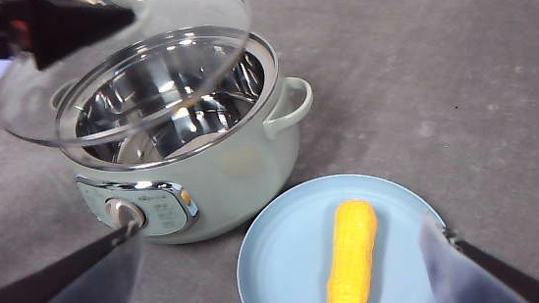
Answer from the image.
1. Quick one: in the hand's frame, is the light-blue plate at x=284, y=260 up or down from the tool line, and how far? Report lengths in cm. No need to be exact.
down 19
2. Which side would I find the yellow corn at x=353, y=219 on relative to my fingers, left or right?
right
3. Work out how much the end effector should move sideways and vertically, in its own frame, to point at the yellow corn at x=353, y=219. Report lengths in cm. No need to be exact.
right 7, down 14
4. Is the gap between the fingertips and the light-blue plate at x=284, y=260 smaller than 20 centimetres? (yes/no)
No.
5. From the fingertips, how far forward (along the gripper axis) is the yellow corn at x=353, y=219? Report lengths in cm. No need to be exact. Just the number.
24
